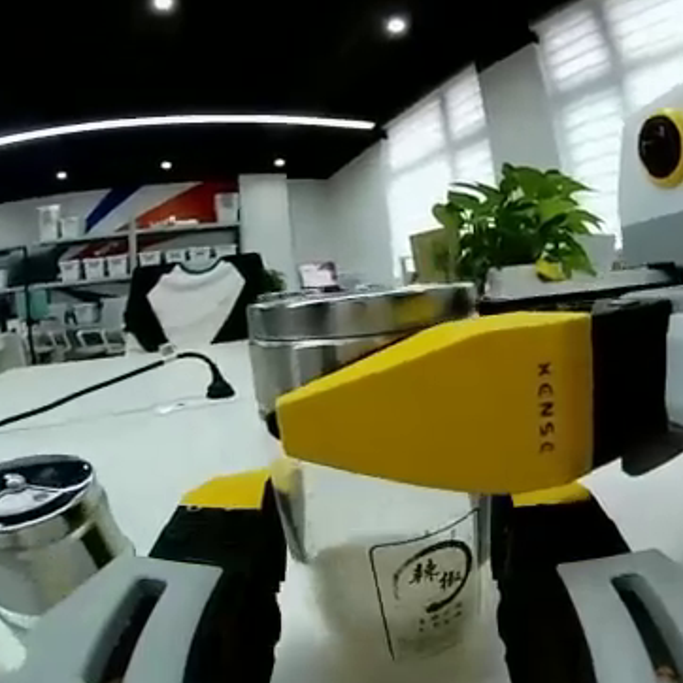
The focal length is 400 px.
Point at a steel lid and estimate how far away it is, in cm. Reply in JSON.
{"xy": [383, 310], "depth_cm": 6.6}
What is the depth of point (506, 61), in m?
2.646
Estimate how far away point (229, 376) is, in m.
0.580
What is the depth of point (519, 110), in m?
2.657
